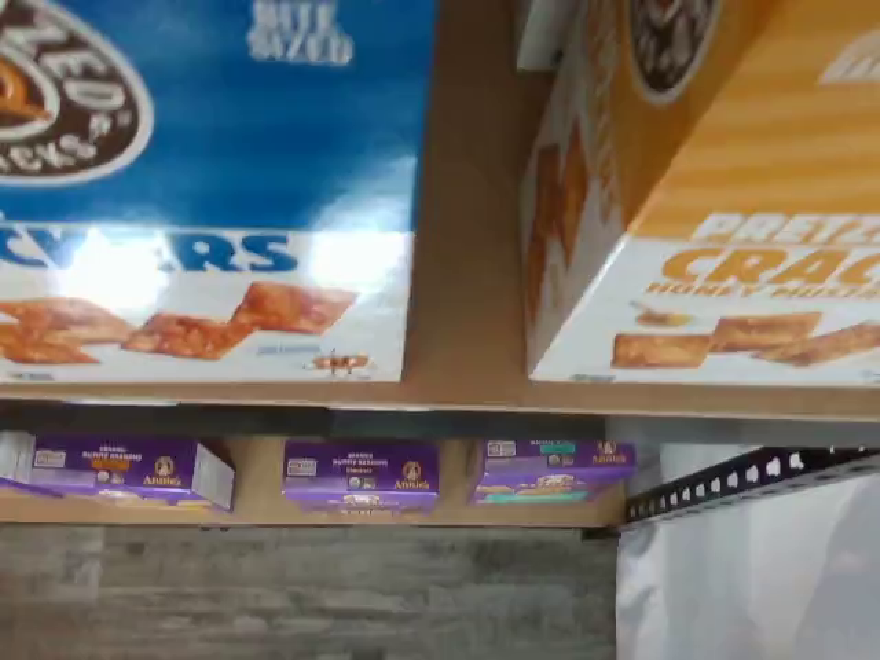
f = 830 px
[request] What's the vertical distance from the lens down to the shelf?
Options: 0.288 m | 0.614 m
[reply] 0.288 m
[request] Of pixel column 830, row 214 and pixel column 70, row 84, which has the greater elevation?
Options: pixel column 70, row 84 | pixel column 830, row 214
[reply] pixel column 70, row 84
